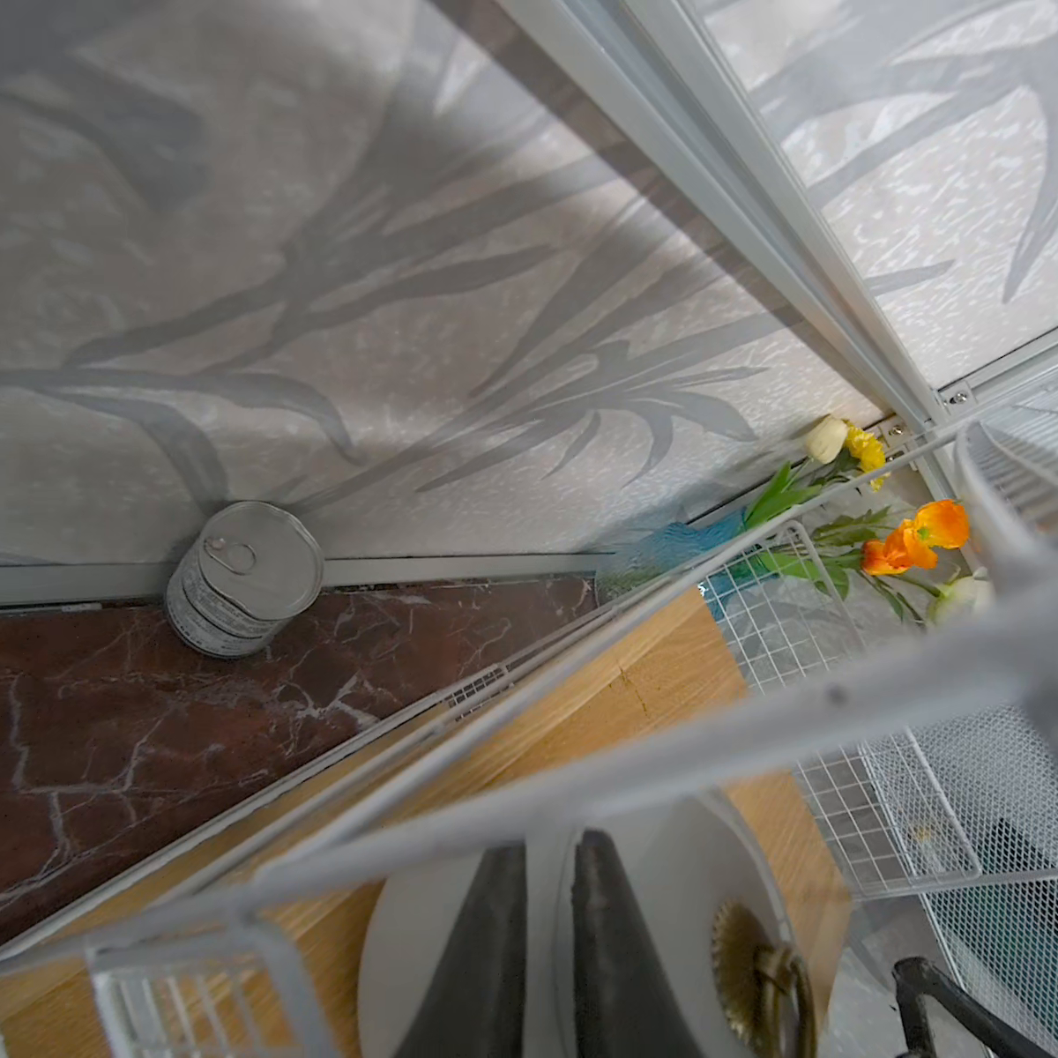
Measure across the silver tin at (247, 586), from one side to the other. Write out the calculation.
True span ≈ 6.8 cm
Edge pixels: (200, 535), (282, 625)
Span in pixels = √((282 − 200)² + (625 − 535)²) = 122 px
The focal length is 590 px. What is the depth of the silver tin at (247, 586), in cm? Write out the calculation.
Distance = focal length × true span ÷ span in pixels = 590 × 6.8 ÷ 122 = 32.9 cm
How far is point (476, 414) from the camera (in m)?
0.38
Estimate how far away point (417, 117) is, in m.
0.20
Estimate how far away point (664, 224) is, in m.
0.28
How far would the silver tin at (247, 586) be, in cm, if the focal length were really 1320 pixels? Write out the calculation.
Distance = focal length × true span ÷ span in pixels = 1320 × 6.8 ÷ 122 = 73.6 cm
